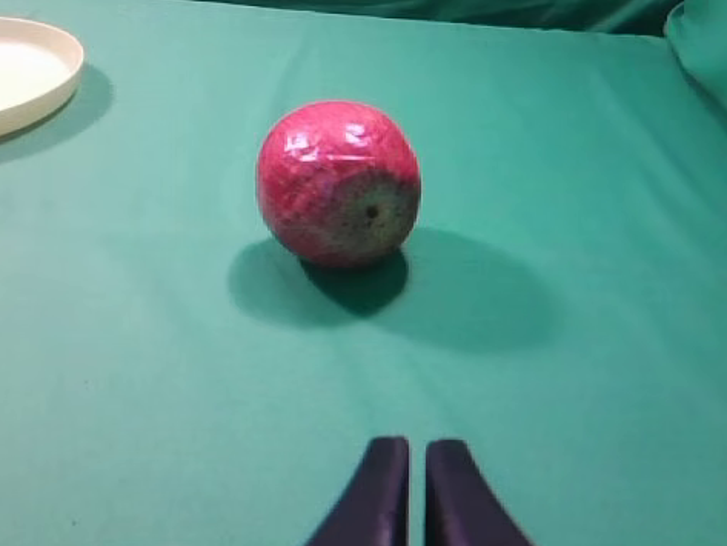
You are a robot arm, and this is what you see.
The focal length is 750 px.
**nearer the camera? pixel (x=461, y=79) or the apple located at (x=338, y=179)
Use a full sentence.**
Between pixel (x=461, y=79) and the apple located at (x=338, y=179), the lens is nearest to the apple located at (x=338, y=179).

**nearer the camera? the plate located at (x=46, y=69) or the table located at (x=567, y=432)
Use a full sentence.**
Between the plate located at (x=46, y=69) and the table located at (x=567, y=432), the lens is nearest to the table.

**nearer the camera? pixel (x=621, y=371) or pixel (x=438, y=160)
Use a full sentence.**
Between pixel (x=621, y=371) and pixel (x=438, y=160), the lens is nearest to pixel (x=621, y=371).

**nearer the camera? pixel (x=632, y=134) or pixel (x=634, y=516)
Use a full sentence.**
Between pixel (x=632, y=134) and pixel (x=634, y=516), the lens is nearest to pixel (x=634, y=516).

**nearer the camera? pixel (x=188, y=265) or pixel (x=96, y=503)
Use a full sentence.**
Between pixel (x=188, y=265) and pixel (x=96, y=503), the lens is nearest to pixel (x=96, y=503).

